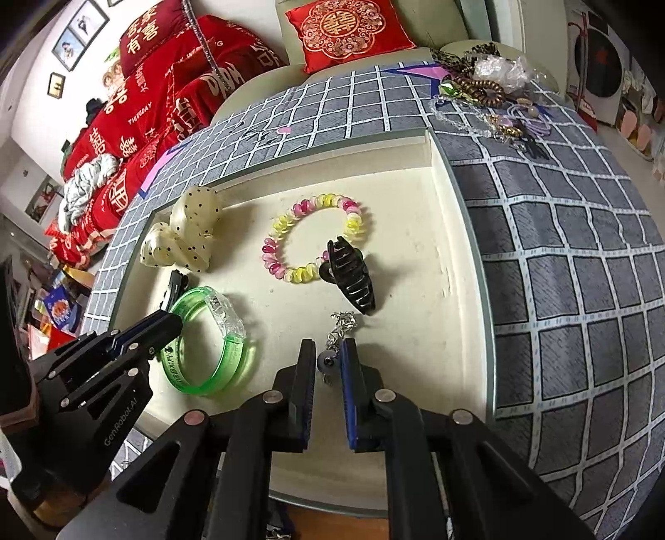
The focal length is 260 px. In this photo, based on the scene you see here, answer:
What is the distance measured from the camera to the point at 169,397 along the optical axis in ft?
0.519

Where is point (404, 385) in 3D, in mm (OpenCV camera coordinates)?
(39, 50, 114)

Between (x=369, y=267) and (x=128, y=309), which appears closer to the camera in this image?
(x=369, y=267)

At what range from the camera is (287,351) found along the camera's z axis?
5.58 inches

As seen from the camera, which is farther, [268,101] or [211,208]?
[268,101]

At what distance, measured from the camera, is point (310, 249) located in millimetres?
166

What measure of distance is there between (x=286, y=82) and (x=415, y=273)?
2.762 feet

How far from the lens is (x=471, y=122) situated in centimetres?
17.5

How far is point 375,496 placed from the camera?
0.088 m

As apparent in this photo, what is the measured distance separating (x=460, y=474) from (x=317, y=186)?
0.199 metres

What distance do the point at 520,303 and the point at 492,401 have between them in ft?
0.215

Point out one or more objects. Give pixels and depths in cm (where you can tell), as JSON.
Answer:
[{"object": "silver pendant chain", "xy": [338, 332]}, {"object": "dotted cream scrunchie", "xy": [184, 232], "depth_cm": 16.8}, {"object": "green bangle", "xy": [207, 336]}, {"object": "grey checked cloth", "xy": [582, 249]}, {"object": "cream tray", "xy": [461, 232], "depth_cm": 11.2}]

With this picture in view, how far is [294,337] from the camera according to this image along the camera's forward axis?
144mm

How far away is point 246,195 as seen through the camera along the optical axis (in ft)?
0.698

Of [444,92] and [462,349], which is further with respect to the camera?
[444,92]

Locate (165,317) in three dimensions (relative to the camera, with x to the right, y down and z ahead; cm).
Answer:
(-11.7, 2.4, 15.9)

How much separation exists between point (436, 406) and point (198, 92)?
3.355 ft

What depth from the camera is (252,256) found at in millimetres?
183
